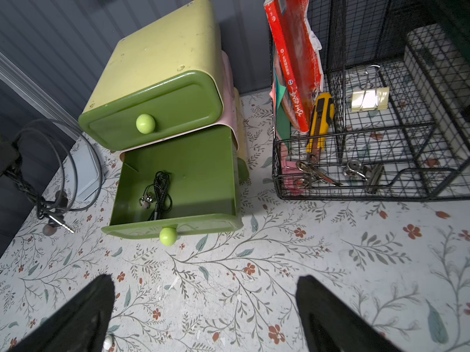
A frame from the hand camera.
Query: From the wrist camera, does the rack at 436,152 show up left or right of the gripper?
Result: Right, I think.
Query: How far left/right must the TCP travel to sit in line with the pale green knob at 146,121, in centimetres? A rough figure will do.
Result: Roughly 8 centimetres left.
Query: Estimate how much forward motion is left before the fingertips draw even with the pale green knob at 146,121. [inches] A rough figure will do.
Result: Close to 7 inches.
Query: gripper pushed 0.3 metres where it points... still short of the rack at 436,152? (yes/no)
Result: no
